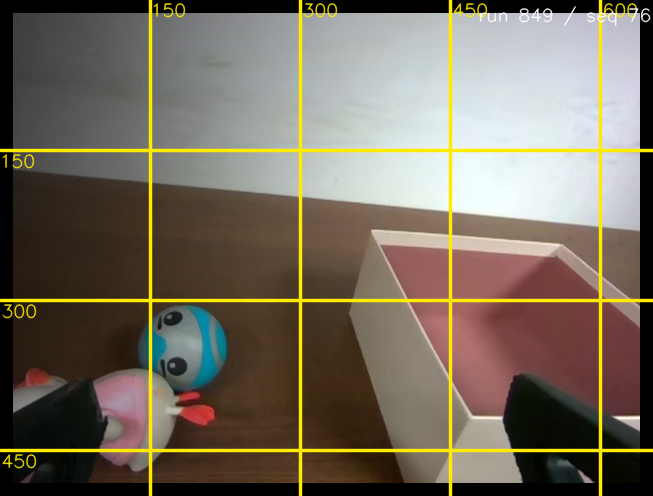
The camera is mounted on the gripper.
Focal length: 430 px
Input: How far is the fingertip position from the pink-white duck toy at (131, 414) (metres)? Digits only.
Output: 0.18
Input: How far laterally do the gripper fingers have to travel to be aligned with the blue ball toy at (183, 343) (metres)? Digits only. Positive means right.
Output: -0.08
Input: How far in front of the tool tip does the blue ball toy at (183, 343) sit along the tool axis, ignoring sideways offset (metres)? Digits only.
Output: 0.14
